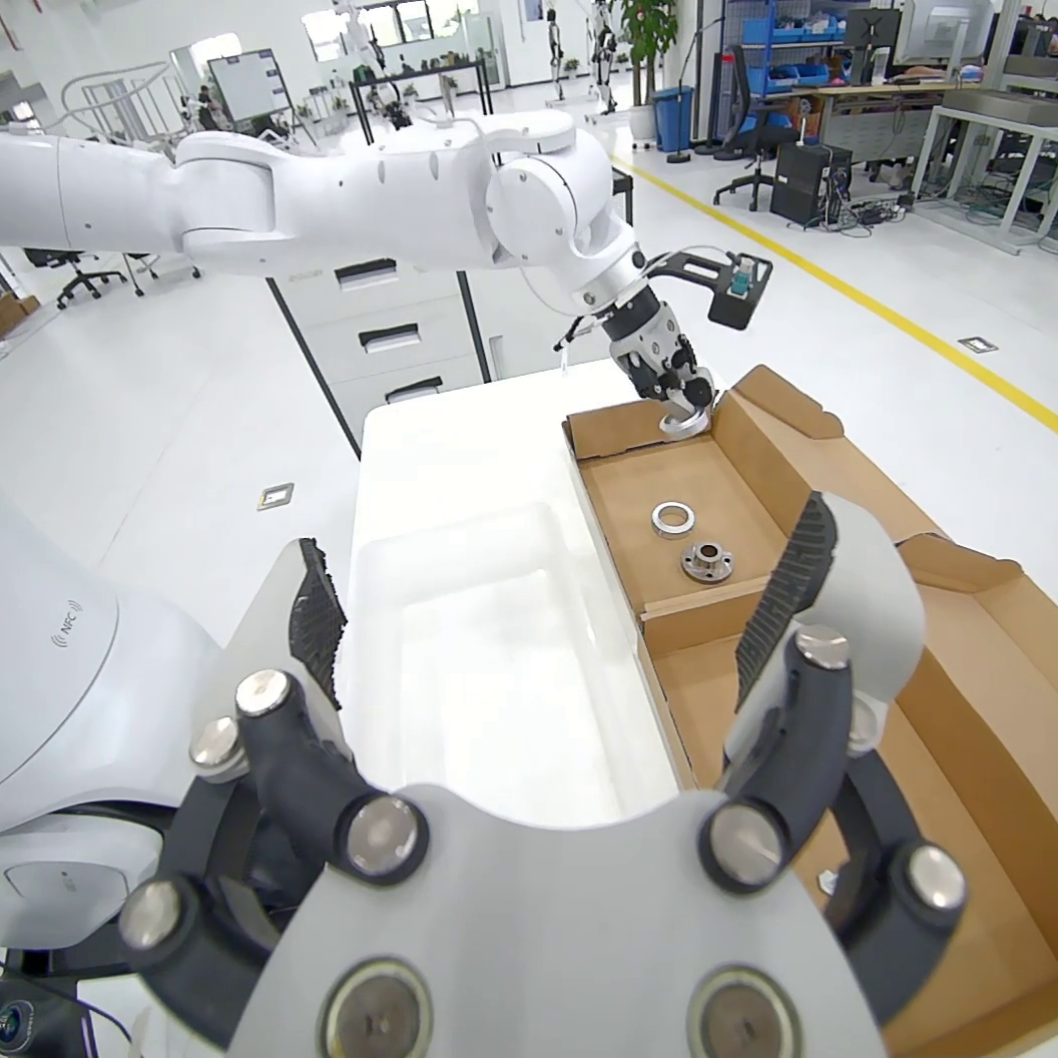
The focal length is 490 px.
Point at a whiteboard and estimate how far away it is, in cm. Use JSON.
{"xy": [243, 84], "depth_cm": 409.0}
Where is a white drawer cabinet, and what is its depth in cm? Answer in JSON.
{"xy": [395, 336], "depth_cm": 106.6}
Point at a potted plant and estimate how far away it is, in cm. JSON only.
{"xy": [646, 38], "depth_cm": 444.4}
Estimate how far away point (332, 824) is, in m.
0.061
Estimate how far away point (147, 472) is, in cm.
198.0
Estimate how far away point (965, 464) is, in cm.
153.2
